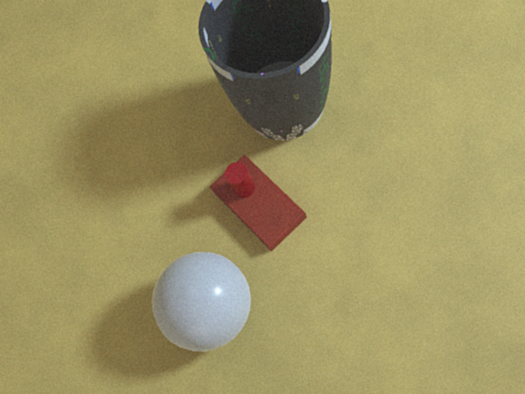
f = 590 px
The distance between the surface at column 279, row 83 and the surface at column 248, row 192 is 10 centimetres.
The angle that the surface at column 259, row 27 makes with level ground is 86 degrees.
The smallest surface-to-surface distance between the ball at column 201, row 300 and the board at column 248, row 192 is 3 centimetres.
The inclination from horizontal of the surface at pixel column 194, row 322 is 35 degrees.
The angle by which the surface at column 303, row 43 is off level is 84 degrees.
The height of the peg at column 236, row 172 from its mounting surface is 3 centimetres.
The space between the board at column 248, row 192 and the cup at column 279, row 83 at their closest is 2 centimetres.
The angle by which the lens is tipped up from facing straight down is 21 degrees.
